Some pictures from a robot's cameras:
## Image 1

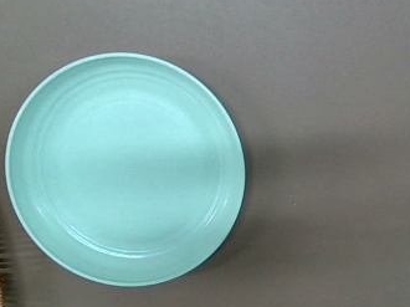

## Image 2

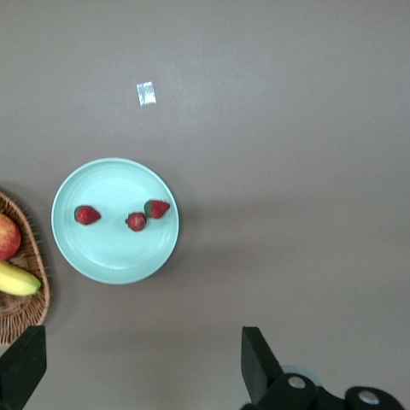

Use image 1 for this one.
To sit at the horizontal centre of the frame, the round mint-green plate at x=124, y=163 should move right.
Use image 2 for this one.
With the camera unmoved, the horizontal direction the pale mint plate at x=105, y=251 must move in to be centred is right.
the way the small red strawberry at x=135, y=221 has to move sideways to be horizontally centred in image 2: right.
